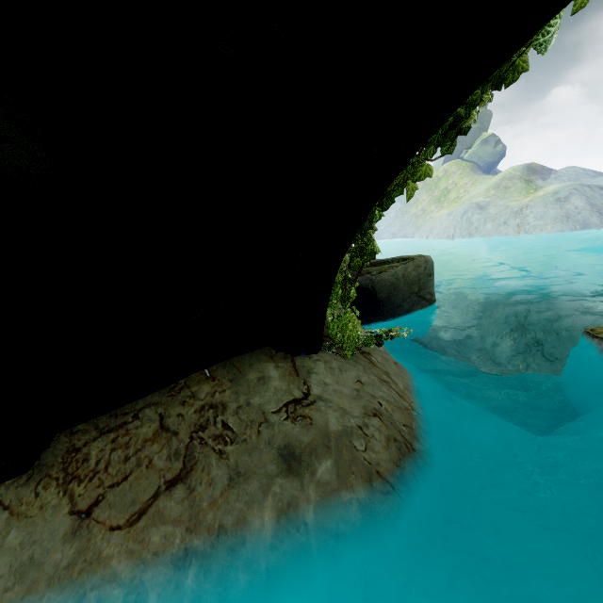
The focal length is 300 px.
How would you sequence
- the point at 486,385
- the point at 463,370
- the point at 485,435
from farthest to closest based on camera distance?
the point at 463,370
the point at 486,385
the point at 485,435

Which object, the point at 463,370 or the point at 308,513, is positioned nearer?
the point at 308,513

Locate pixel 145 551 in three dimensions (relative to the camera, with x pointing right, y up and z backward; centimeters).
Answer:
(-135, -216, -260)

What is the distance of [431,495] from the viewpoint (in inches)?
126

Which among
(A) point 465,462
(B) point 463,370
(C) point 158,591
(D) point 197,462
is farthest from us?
(B) point 463,370

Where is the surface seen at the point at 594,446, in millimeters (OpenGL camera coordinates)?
(3742, -1844, -3844)

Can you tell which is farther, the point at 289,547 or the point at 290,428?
the point at 290,428

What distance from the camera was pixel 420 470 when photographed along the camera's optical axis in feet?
10.9

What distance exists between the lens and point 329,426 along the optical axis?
3.39m

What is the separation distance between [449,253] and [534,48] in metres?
37.3

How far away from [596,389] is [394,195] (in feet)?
17.9

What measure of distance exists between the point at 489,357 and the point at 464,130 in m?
24.7

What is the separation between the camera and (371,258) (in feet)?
10.6

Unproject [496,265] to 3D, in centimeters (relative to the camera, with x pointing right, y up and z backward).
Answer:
(1884, 351, -2919)

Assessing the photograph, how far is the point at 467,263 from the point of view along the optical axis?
32.2m

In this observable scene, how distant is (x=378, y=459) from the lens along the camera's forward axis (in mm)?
3215

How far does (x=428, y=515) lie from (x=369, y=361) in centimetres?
209

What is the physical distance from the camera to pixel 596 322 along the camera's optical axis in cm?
2028

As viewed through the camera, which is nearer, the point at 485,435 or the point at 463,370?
the point at 485,435

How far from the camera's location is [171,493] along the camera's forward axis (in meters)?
2.92

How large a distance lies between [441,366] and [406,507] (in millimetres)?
7326

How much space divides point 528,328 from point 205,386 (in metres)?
25.5

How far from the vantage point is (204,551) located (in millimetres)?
2621
